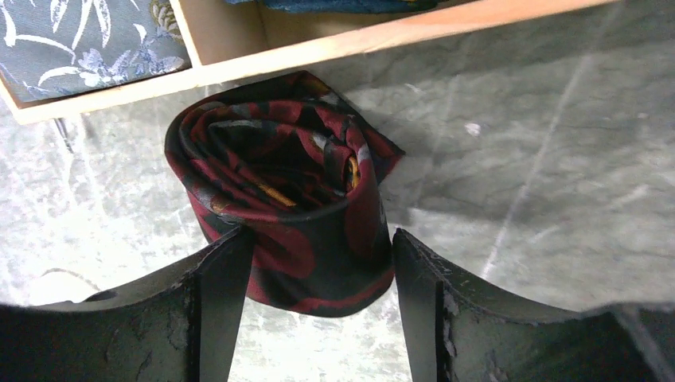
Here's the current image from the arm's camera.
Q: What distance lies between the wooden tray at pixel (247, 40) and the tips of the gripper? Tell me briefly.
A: 0.084 metres away.
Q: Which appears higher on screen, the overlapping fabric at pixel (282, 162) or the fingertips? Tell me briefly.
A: The overlapping fabric at pixel (282, 162) is higher in the shot.
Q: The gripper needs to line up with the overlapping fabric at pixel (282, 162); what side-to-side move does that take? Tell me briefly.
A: Looks like 0.018 metres to the left.
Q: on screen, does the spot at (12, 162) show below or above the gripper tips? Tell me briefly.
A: In the photo, the spot at (12, 162) is above the gripper tips.
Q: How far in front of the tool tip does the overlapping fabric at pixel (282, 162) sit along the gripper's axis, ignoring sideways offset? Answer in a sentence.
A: It's 0.026 metres.
